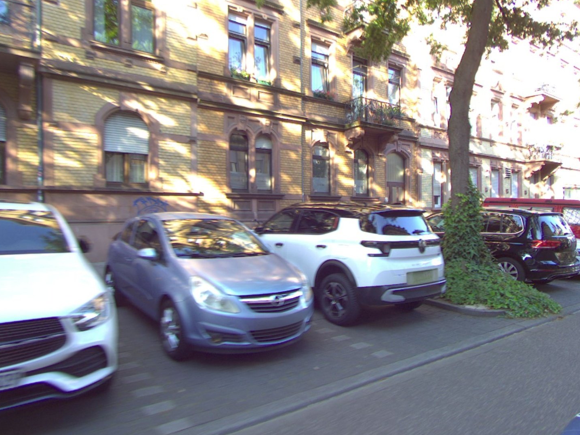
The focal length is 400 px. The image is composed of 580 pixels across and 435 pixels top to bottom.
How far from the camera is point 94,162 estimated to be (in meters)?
9.94

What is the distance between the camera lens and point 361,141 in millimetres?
16139

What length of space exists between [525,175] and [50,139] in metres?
25.0

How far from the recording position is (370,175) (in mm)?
16730

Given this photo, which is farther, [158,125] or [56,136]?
[158,125]

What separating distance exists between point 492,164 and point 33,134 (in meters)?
21.6

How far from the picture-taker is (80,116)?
32.0 ft

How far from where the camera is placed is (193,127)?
38.0 ft

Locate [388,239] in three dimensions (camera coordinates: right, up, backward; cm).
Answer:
(127, -28, -527)

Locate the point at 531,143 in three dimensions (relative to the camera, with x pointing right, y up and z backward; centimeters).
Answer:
(1443, 428, -2496)

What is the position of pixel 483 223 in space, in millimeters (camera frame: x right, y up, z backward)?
(3530, -98, -7566)

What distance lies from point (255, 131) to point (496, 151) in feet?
51.7

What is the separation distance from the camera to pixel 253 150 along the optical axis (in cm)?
1295

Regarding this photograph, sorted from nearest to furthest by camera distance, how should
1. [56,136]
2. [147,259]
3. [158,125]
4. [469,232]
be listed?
[147,259] < [469,232] < [56,136] < [158,125]

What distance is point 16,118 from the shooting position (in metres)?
9.04

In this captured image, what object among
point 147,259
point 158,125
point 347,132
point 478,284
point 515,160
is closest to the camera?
point 147,259

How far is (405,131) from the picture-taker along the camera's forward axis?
58.2 ft

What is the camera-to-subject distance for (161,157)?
1100 centimetres

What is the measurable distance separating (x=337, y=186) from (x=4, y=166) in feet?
34.7

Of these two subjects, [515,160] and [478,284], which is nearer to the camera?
[478,284]

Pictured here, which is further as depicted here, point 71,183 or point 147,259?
point 71,183

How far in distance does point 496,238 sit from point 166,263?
7.17 metres

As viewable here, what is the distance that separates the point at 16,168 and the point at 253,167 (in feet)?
21.4
